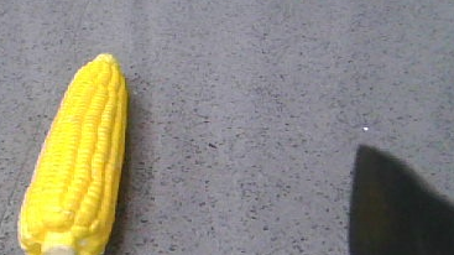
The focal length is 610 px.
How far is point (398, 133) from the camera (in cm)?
41.1
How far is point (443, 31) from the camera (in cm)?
51.7
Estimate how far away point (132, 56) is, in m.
0.50
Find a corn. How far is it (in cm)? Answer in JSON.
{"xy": [68, 208], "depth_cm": 30.5}
